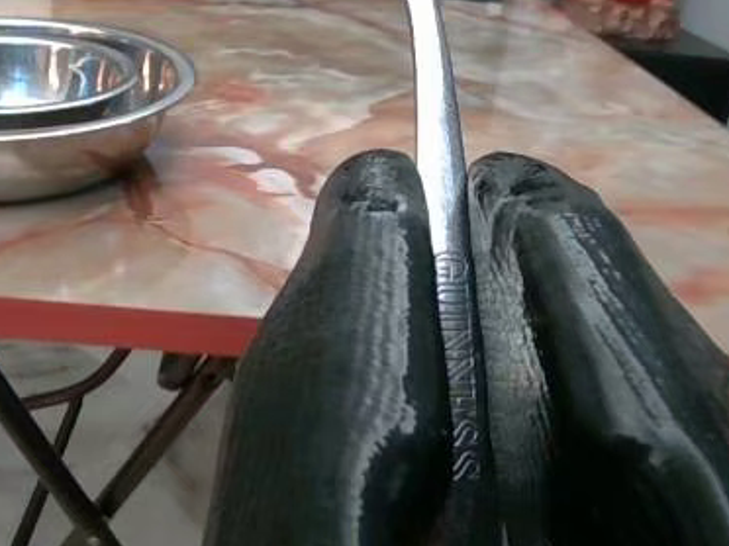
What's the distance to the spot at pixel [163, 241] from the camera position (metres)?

0.326 metres

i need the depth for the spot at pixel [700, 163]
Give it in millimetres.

506 millimetres

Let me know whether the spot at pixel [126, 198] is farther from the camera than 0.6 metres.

Nope

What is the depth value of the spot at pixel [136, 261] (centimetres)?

31.0 centimetres

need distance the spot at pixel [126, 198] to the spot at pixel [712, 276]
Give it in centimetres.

27.0 centimetres

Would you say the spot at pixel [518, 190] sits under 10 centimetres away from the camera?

Yep

